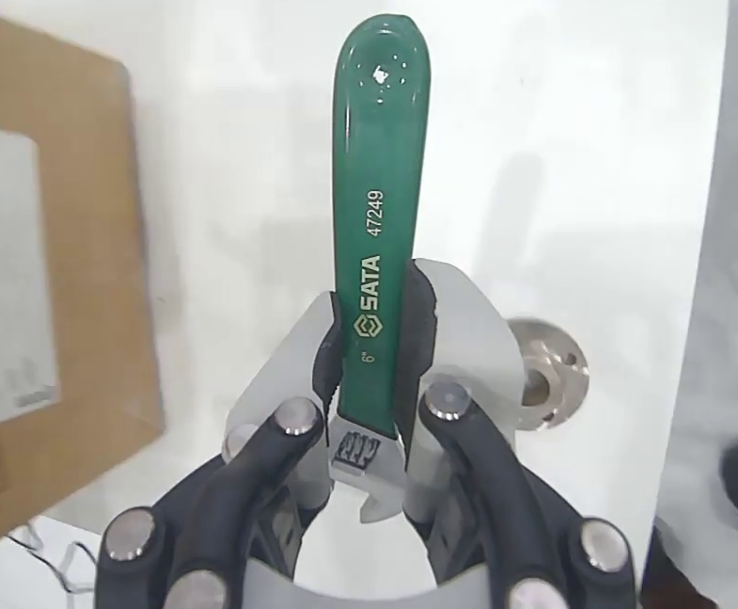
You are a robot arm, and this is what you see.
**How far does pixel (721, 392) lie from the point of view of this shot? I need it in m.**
0.735

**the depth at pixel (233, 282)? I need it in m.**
0.269

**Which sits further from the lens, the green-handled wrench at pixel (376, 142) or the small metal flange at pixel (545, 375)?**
small metal flange

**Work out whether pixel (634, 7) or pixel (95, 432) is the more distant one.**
pixel (95, 432)

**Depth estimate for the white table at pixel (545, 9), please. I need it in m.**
0.193

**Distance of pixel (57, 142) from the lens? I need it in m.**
0.234

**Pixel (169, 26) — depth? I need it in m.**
0.250

